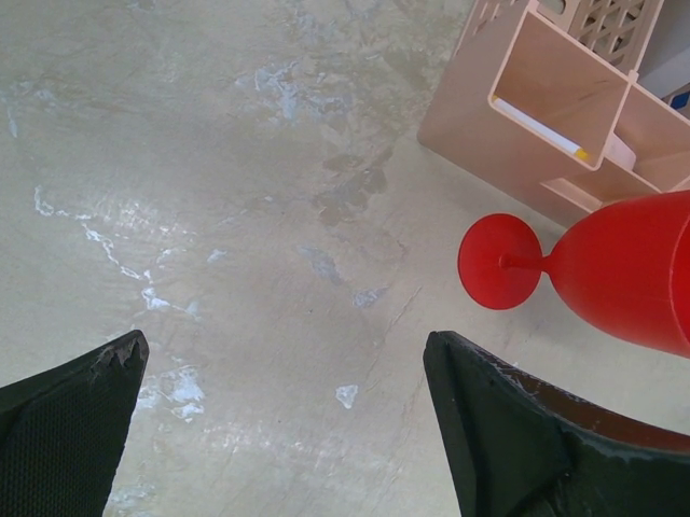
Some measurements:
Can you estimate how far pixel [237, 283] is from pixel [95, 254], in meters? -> 0.089 m
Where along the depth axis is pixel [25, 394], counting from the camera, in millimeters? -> 88 mm
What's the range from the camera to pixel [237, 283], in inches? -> 12.0 in
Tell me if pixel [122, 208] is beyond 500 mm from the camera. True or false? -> false
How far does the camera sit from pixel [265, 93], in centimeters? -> 31.0 cm
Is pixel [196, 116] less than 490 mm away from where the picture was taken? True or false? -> true
